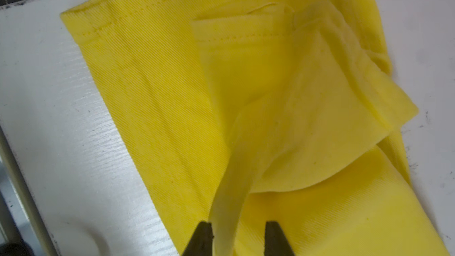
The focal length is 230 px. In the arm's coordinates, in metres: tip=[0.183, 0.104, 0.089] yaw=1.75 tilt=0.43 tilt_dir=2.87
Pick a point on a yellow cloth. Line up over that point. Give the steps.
Yellow cloth: at (234, 52)
Where the gripper would land: (216, 166)
Error right in the image ≈ 0.013 m
Error up in the image ≈ 0.081 m
Image right, in the arm's axes = (cos(yaw), sin(yaw)) = (cos(1.75), sin(1.75)) = (-0.178, 0.984)
Image up, in the arm's axes = (-sin(yaw), cos(yaw)) = (-0.984, -0.178)
Move = error right × image right + error up × image up = 0.013 × (-0.178, 0.984) + 0.081 × (-0.984, -0.178) = (-0.082, -0.002) m
Target = tip + move = (0.183, 0.104) + (-0.082, -0.002) = (0.101, 0.102) m
Distance to move = √((-0.082)² + (-0.002)²) = 0.082 m
Lined up before the move (within 0.02 m)? 0.082 ≥ 0.02, so no
